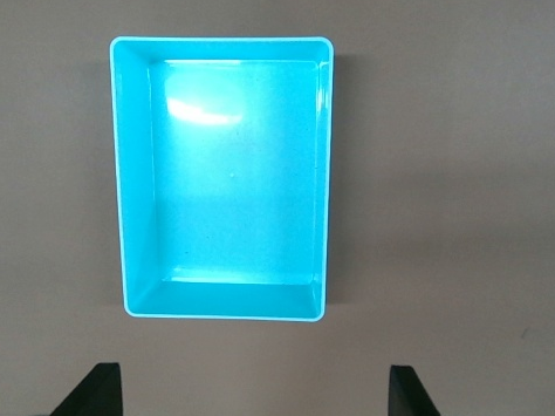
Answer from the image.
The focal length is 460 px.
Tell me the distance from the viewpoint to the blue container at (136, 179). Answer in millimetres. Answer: 563 millimetres
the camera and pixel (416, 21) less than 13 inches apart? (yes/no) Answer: no
